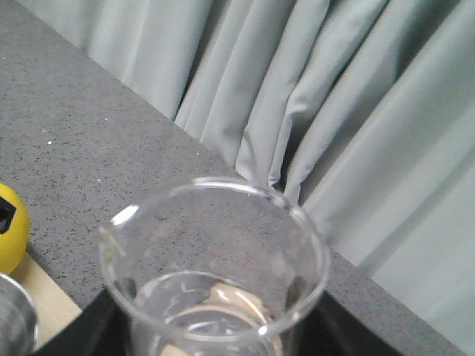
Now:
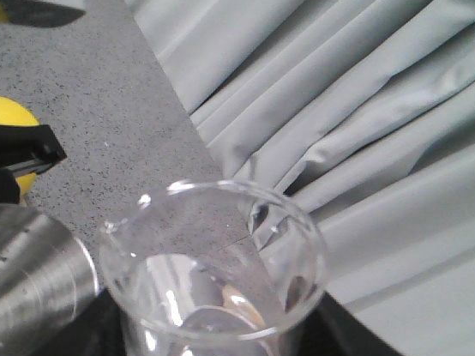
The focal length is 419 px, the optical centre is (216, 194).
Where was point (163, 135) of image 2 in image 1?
[152, 150]
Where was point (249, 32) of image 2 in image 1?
[190, 19]
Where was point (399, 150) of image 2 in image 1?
[372, 64]
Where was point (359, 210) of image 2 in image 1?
[361, 138]
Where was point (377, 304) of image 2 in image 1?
[422, 220]
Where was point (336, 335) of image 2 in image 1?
on the gripper
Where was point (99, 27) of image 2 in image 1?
[58, 79]
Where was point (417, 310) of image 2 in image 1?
[462, 209]
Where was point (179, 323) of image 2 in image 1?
hidden
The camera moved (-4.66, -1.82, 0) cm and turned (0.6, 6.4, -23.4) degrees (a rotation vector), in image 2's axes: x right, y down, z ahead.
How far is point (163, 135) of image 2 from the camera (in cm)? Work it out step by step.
In image 1: (152, 150)
Lens distortion: small
With the camera's turn undone = (152, 150) rotated by (-0.6, -6.4, 23.4) degrees = (127, 122)
Parallax in x = 127 - 163 = -36 px
Pixels from centre = 127 - 216 = -89 px
Depth = (focal length × move right - pixels from centre × move ahead) / parallax = (419 × (-4.66) - (-89) × 0) / (-36) = (-1952.54 - 0) / (-36) = -1952.54 / (-36) = 54.2 cm
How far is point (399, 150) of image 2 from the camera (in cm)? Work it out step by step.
In image 1: (372, 64)
Lens distortion: small
With the camera's turn undone = (372, 64) rotated by (-0.6, -6.4, 23.4) degrees = (357, 134)
Parallax in x = 357 - 399 = -42 px
Pixels from centre = 357 - 216 = 141 px
Depth = (focal length × move right - pixels from centre × move ahead) / parallax = (419 × (-4.66) - 141 × 0) / (-42) = (-1952.54 - 0) / (-42) = -1952.54 / (-42) = 46.5 cm
